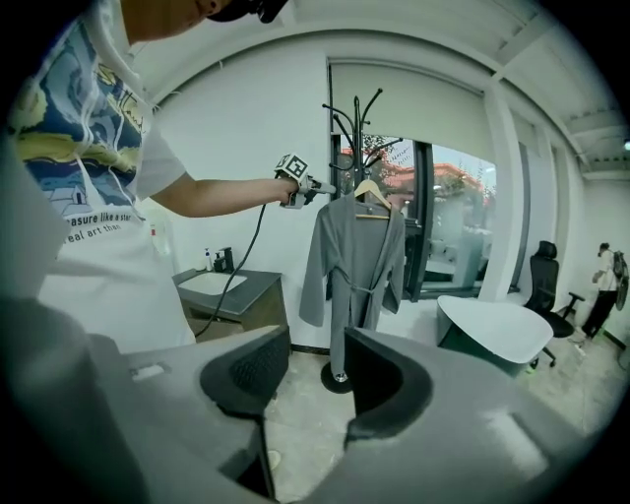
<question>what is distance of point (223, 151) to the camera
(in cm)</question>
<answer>84.1 centimeters</answer>
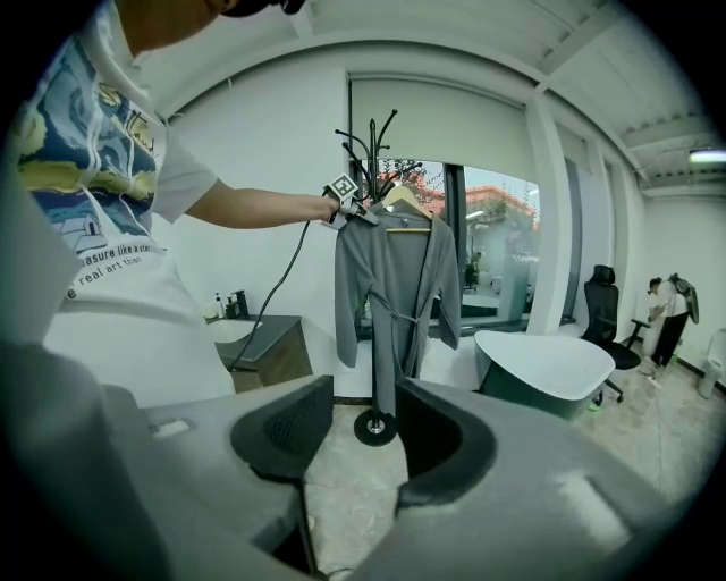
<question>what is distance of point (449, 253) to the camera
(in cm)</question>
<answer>59.6 centimeters</answer>
